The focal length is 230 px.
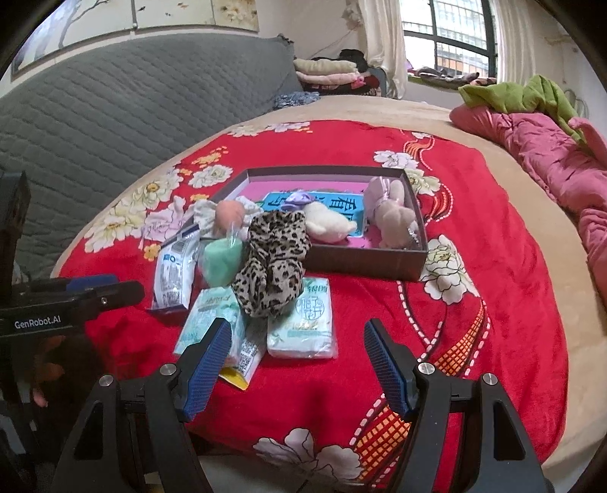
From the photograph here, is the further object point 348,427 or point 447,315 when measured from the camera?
point 447,315

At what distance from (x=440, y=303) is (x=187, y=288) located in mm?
253

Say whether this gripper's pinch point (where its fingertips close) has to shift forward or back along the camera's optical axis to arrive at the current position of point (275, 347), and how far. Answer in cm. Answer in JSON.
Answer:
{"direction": "forward", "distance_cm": 3.7}

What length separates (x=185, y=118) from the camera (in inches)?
27.79

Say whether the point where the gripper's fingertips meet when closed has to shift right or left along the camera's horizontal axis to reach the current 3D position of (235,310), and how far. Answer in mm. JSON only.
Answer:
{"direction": "left", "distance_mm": 53}

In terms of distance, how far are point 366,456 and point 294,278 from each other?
148 millimetres

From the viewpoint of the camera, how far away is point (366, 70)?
175.5 centimetres

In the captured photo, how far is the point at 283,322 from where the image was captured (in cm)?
18.3

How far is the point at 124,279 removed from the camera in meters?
0.273

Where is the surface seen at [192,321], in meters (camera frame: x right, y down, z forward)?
(-0.090, 0.052, 0.178)

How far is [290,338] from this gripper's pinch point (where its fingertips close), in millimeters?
48

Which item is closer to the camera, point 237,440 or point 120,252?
point 237,440

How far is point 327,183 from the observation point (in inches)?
15.60

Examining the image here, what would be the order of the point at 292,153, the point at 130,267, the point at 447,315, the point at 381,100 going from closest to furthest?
the point at 447,315
the point at 130,267
the point at 292,153
the point at 381,100

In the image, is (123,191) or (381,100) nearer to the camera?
(123,191)

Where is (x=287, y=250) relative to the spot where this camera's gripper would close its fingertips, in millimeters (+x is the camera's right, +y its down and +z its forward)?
(-11, -44, 56)

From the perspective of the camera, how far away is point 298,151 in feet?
1.725

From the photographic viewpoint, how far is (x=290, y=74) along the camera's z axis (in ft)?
4.459

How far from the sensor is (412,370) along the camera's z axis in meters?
0.074

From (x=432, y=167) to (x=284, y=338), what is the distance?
45.6cm

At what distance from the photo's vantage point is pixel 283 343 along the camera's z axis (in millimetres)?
168

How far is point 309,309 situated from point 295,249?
52mm

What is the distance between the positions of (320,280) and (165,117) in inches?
32.87

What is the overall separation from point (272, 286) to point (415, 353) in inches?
5.23

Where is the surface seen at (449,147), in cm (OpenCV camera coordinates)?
(41.1, -30.9, 49.2)

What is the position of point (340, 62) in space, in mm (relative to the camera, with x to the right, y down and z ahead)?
(326, -1592, 1361)

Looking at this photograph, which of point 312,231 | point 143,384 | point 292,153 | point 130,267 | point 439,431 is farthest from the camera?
point 292,153
